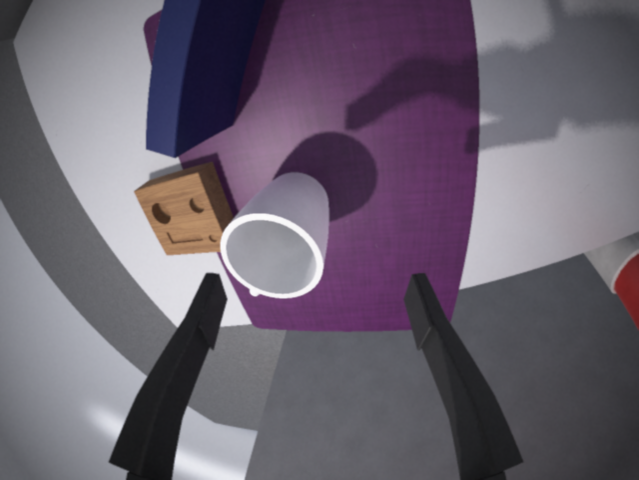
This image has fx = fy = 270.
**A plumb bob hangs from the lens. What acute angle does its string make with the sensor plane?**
approx. 54°

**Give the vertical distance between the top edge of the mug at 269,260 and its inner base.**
approx. 88 mm

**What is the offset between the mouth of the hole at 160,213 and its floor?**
approx. 13 mm

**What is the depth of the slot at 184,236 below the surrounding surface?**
approx. 3 mm

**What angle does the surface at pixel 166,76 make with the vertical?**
approx. 90°

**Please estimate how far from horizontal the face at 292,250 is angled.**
approx. 84°

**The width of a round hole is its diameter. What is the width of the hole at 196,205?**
approx. 18 mm

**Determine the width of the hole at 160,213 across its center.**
approx. 27 mm

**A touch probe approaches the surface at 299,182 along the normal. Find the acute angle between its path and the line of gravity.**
approx. 83°

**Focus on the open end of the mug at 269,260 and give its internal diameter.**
approx. 68 mm

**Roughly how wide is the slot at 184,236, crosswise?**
approx. 15 mm

